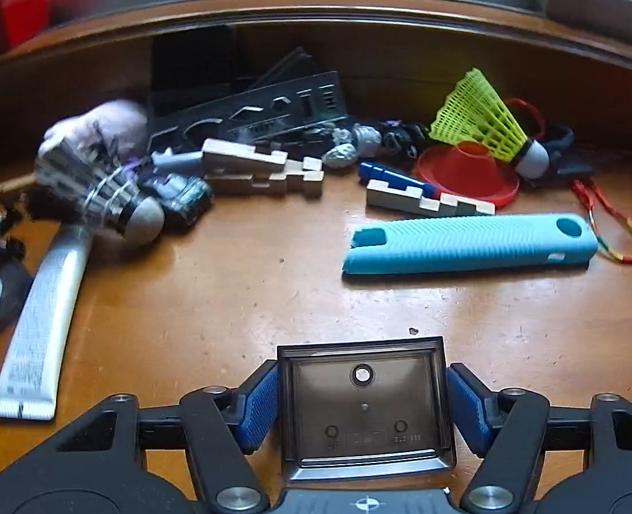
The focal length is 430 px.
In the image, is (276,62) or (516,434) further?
(276,62)

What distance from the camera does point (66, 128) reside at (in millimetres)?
283

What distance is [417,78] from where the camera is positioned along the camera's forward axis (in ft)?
0.989

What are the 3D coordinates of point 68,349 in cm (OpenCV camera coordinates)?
(-12.5, 4.4, 18.4)

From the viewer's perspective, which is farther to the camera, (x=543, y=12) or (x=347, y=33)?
(x=543, y=12)

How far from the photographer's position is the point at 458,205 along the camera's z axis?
0.796ft

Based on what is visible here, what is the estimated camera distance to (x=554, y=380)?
0.166 metres

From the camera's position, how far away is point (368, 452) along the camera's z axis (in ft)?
0.425

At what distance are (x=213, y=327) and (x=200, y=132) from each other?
0.149 meters

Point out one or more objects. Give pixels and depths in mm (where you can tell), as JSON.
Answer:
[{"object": "feather shuttlecock", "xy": [100, 197], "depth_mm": 216}, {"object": "smoky clear plastic box", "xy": [366, 406]}, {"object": "white tube", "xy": [42, 318], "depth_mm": 183}, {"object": "wooden bench", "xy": [243, 313], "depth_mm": 201}]

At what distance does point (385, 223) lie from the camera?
0.731 ft

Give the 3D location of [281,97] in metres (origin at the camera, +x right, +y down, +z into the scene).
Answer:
(-0.025, -0.108, 0.278)

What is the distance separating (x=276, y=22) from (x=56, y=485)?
309 millimetres

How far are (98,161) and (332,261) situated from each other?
0.147 metres

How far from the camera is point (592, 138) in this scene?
1.023ft

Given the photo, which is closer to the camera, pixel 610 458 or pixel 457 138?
pixel 610 458

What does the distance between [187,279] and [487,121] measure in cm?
21.6

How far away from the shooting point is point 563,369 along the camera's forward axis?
0.170 metres
